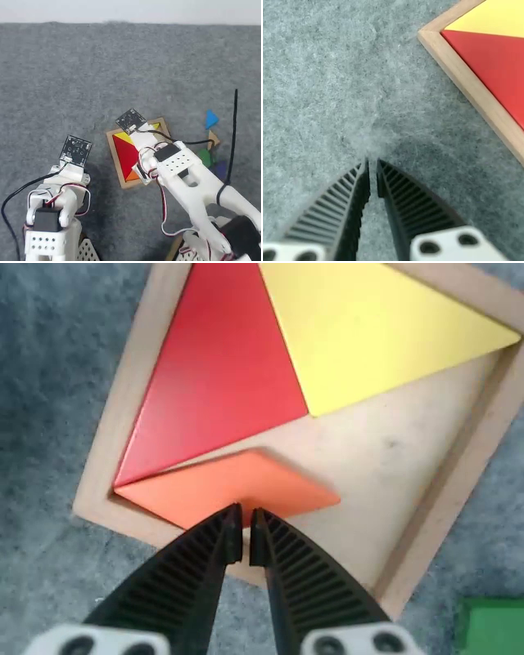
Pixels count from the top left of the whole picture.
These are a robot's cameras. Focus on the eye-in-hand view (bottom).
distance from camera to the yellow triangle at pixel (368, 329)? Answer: ~11.5 cm
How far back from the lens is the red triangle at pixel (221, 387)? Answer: ~11.8 cm
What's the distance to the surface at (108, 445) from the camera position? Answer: ~12.1 cm
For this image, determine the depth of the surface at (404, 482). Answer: ~13.3 cm
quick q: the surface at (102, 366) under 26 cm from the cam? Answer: Yes
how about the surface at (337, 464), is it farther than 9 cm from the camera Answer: Yes
